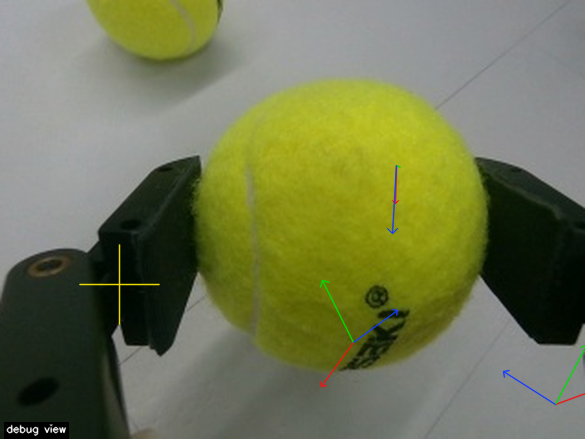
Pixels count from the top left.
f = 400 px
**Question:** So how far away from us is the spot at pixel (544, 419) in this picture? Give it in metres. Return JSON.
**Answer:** {"value_m": 0.135}

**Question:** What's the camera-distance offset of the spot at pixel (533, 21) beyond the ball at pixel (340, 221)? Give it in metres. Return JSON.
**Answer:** {"value_m": 0.193}

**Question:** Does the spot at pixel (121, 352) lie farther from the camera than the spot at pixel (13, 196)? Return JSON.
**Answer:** {"value": false}

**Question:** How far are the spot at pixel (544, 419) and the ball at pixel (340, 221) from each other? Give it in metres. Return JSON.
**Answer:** {"value_m": 0.121}

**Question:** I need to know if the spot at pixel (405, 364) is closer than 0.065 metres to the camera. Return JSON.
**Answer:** {"value": false}

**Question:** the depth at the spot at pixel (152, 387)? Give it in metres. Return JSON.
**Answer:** {"value_m": 0.128}

